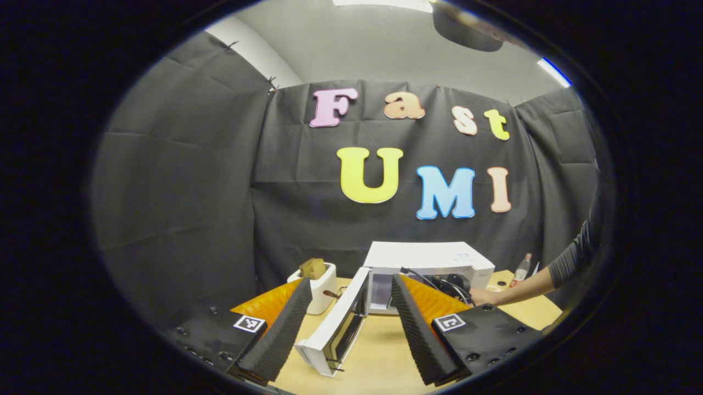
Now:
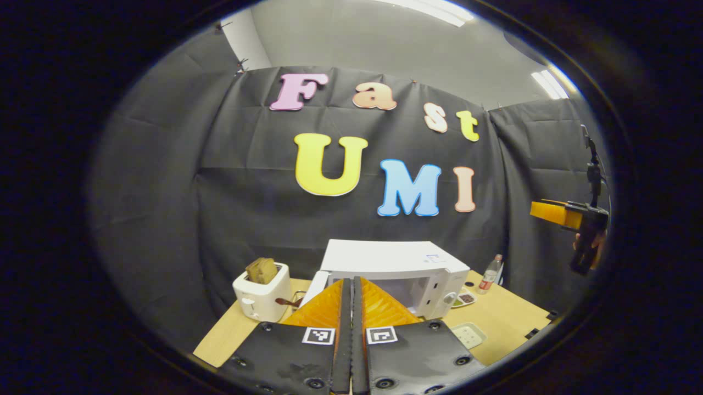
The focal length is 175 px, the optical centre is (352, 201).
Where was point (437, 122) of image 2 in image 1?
[466, 124]
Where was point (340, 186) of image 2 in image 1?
[382, 194]
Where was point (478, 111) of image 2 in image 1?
[505, 108]
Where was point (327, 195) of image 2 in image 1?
[370, 202]
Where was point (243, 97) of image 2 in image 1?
[283, 116]
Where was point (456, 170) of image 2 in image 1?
[489, 171]
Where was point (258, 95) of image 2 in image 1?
[296, 113]
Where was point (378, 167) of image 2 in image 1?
[415, 174]
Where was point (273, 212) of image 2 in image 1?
[323, 218]
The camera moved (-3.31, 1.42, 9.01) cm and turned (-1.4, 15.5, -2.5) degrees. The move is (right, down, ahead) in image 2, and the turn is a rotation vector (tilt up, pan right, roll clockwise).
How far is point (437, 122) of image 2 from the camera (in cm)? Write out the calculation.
Match in image 1: (466, 124)
Lens distortion: too large to triangulate
Estimated depth ≈ 92.0 cm
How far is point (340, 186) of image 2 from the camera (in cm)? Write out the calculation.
Match in image 1: (382, 194)
Lens distortion: small
Corrected for the turn = (382, 194) rotated by (1.4, -15.5, 2.5) degrees = (335, 190)
Disparity in x = 335 − 340 = -5 px, too small to triangulate
Estimated depth ≈ 82.7 cm
